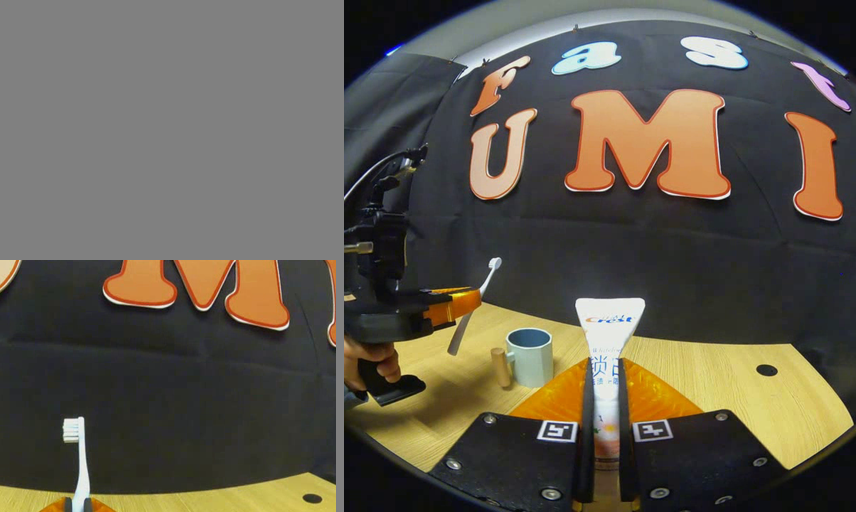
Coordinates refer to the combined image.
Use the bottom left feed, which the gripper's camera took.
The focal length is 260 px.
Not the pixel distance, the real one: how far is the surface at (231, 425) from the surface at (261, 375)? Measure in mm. About 139 millimetres apart.
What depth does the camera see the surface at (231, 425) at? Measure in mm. Roughly 524 millimetres from the viewpoint.
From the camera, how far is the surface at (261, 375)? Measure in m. About 0.539 metres from the camera.
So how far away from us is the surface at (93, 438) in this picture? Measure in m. It's about 0.433 metres away.
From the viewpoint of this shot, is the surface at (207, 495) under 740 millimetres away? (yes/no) yes
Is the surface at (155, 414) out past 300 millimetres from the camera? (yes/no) yes
